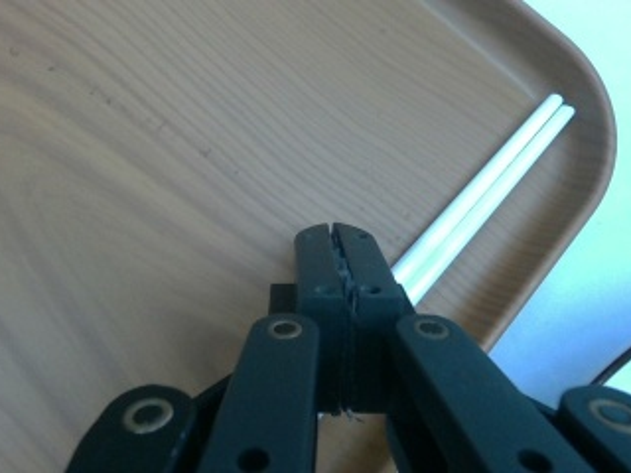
Input: What's the straight distance from pixel <52, 359> over to pixel <553, 22>?
Options: 11.1 cm | 17.0 cm
Output: 17.0 cm
Input: Can you tell me which is farther away, pixel <24, 332> or pixel <383, 274>?
Options: pixel <383, 274> | pixel <24, 332>
Output: pixel <24, 332>
Input: what depth is pixel <428, 66> at
Options: 56.3 cm | 120.7 cm | 26.3 cm | 12.3 cm
Output: 12.3 cm
